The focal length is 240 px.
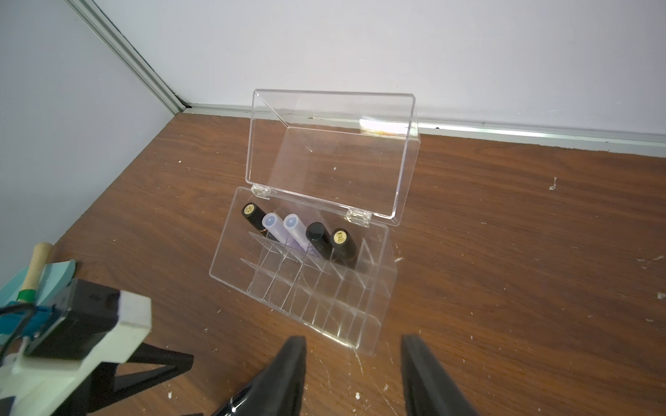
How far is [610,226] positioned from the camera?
0.245m

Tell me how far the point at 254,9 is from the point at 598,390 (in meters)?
0.575

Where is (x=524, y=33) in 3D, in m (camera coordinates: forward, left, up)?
(0.256, -0.210, 0.178)

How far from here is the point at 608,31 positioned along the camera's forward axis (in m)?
0.224

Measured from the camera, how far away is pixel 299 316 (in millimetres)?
285

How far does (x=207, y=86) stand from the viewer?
0.587m

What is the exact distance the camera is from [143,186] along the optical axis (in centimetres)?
53.3

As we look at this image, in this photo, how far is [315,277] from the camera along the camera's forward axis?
0.305 metres

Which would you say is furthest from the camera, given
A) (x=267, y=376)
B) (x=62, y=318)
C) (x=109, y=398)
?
(x=109, y=398)

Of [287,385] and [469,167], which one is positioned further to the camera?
[469,167]

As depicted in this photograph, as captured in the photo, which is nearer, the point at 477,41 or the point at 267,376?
the point at 267,376

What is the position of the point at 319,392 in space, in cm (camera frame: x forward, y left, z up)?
(24.1, 1.3, -17.3)

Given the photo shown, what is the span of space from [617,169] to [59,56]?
93.2 cm

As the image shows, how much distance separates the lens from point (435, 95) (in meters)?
0.359

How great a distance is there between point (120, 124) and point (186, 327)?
531 mm

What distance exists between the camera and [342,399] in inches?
9.16

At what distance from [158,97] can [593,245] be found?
2.893 feet

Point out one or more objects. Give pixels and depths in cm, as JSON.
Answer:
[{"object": "dustpan", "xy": [56, 275], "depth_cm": 44.0}, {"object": "organizer", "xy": [322, 314], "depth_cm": 28.0}]
